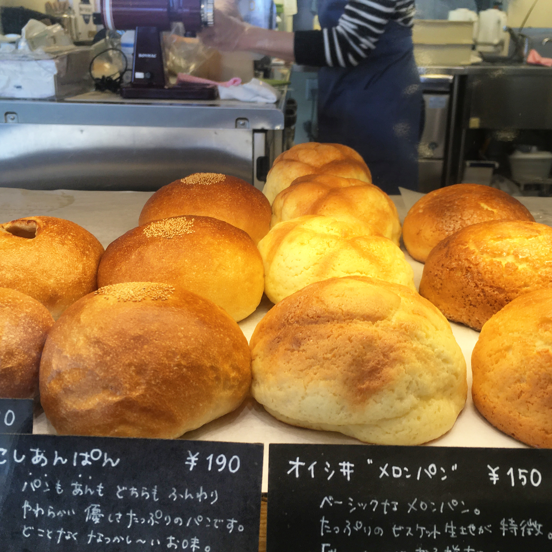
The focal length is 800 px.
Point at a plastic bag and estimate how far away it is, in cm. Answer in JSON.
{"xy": [44, 37], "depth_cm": 197.6}
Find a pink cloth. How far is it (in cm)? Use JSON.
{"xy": [206, 80], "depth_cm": 220.6}
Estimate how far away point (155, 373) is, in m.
1.39
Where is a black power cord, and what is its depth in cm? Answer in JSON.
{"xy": [109, 79], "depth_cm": 234.3}
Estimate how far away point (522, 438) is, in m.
1.44
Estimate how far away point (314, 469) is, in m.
1.28
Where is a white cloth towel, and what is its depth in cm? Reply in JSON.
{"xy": [250, 92], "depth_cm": 212.8}
